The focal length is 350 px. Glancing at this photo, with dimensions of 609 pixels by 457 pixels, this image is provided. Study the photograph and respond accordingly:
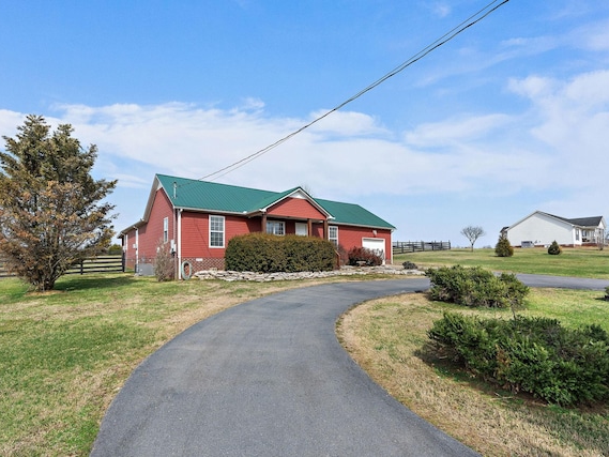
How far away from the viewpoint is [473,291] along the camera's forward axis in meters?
11.8

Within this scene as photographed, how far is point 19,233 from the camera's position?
1313 cm

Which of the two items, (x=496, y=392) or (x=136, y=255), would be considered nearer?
(x=496, y=392)

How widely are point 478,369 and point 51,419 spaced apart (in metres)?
5.58

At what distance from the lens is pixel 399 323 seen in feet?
29.7

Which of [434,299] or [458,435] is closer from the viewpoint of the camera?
[458,435]

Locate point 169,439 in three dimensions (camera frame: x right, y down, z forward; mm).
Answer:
(-1348, 2112, 3537)

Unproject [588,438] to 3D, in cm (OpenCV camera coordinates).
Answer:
(296, 219, 368)

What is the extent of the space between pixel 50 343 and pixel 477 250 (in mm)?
55728

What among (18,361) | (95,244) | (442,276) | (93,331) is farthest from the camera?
(95,244)

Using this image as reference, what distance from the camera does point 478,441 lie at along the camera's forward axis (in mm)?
3606

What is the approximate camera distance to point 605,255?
39.2 m

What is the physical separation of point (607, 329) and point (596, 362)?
571 centimetres

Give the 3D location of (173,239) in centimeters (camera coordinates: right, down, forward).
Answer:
(-746, 62, 2023)

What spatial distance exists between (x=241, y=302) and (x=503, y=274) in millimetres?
9454

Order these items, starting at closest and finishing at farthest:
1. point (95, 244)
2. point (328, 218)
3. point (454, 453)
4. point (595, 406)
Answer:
point (454, 453)
point (595, 406)
point (95, 244)
point (328, 218)

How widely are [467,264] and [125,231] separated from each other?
3186 centimetres

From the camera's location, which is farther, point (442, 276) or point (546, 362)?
point (442, 276)

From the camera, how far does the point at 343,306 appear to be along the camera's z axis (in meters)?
11.0

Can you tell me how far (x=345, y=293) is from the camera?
13.6m

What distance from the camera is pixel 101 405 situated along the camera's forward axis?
4418 millimetres

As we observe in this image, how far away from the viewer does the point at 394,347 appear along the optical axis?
23.1 ft

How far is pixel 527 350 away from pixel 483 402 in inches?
37.4
